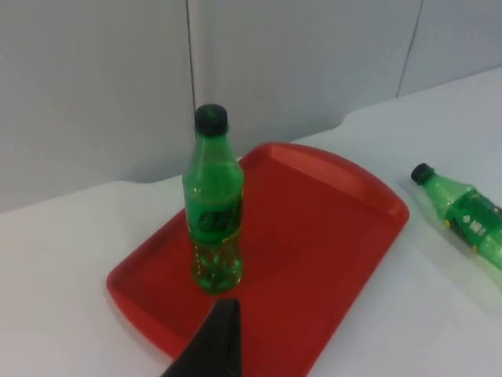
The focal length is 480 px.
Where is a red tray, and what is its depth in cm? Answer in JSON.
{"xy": [323, 220], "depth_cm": 67.0}
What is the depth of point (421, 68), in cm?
89.5
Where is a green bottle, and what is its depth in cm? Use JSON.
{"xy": [213, 180], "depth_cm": 45.8}
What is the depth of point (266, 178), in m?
0.726
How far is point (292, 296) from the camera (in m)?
0.576
